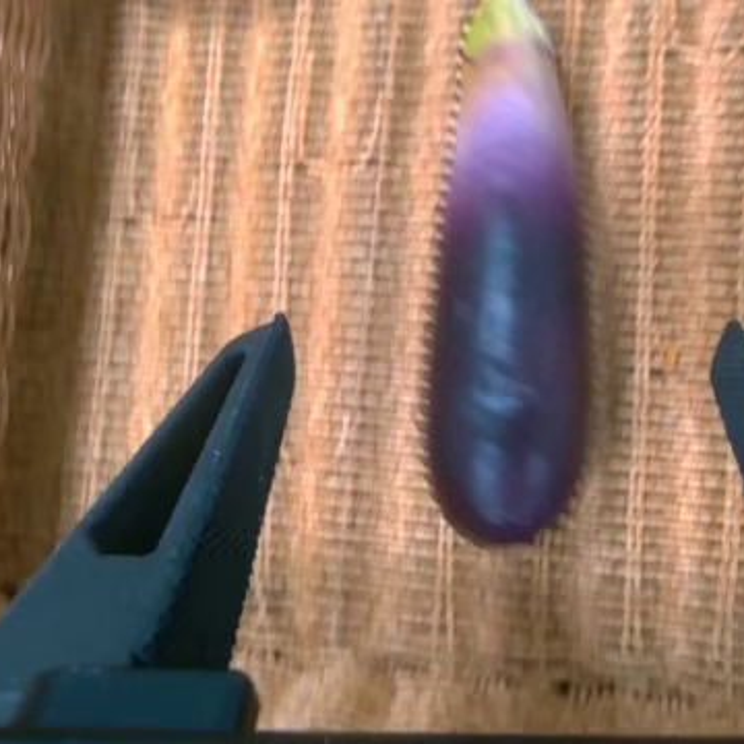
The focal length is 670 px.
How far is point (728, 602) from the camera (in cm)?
19.5
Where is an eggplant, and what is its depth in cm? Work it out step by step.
Pixel: (507, 329)
Edge pixels: (438, 270), (582, 275)
Apparent span = √((582 - 438)² + (275 - 270)²) = 144 px
Real span ≈ 3.9 cm
Depth = focal length · real span / apparent span = 670 · 3.9 / 144 = 18.1 cm
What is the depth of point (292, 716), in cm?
18.1
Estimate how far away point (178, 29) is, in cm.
22.1
